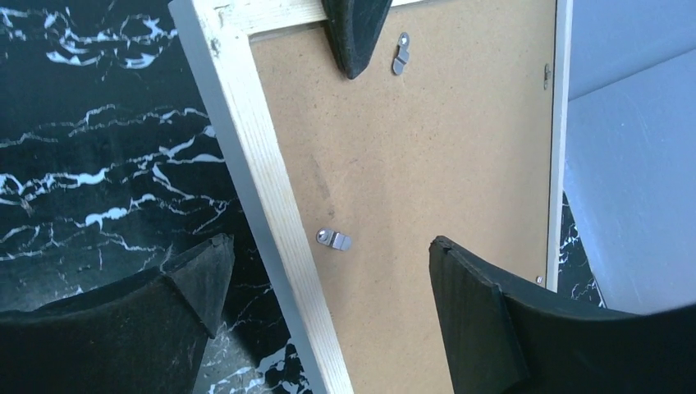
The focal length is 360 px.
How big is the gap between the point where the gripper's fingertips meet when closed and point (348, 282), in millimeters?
48

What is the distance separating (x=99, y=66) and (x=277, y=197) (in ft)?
0.90

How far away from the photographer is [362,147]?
0.18 m

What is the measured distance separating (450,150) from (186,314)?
0.18 m

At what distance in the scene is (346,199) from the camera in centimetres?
17.8

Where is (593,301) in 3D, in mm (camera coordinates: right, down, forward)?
(388, 160, 557)

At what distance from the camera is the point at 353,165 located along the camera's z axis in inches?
6.97

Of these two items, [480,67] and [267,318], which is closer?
[480,67]

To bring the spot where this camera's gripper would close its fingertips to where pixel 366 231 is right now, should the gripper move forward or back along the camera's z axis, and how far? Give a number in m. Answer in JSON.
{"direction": "forward", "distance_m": 0.043}

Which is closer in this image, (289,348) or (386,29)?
(386,29)

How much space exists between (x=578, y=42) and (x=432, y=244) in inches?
23.04

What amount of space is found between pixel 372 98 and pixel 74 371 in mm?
154

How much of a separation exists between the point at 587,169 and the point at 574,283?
0.609 ft

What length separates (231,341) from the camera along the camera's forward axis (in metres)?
0.31

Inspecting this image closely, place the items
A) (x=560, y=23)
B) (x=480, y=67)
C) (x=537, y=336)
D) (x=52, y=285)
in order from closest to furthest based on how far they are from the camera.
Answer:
(x=537, y=336), (x=480, y=67), (x=52, y=285), (x=560, y=23)

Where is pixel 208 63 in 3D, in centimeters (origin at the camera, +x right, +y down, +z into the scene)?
(-4.6, -4.4, 11.5)

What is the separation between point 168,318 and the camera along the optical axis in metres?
0.09

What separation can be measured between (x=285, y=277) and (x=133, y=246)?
20.5cm

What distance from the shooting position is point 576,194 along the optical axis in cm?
59.3

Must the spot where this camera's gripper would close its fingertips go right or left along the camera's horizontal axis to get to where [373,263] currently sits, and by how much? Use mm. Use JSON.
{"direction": "right", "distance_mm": 22}

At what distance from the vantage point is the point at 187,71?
337 millimetres

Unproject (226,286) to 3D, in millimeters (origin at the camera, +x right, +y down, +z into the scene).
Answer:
(-49, 34, 142)

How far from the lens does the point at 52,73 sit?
0.941 ft

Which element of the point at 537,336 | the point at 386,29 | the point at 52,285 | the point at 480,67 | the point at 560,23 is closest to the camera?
the point at 537,336

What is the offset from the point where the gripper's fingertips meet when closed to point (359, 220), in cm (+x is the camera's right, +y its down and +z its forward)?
(1.4, -0.7, 3.8)

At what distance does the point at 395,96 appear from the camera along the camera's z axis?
0.19 meters
